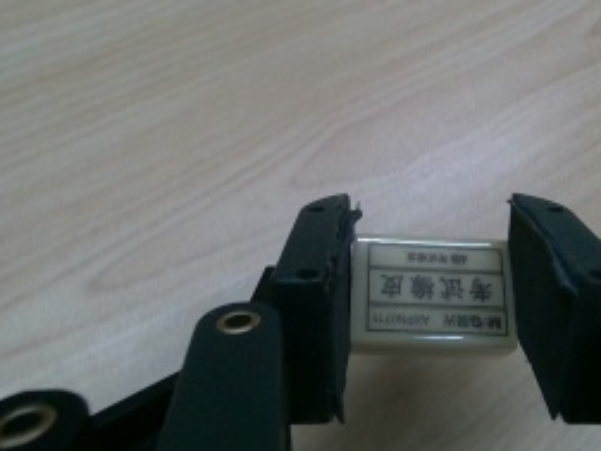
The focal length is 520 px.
less depth (the surface at (318, 72) vs the white eraser near (430, 299)): white eraser near (430, 299)
the surface at (108, 56)/the surface at (98, 180) farther from lens: surface at (108, 56)
the surface at (375, 44) distance from viewpoint (inches): 7.2
the surface at (168, 347) camera distance (inches): 5.3
camera depth of the surface at (442, 282) (inches): 3.9
depth at the surface at (189, 65) (inches): 7.2
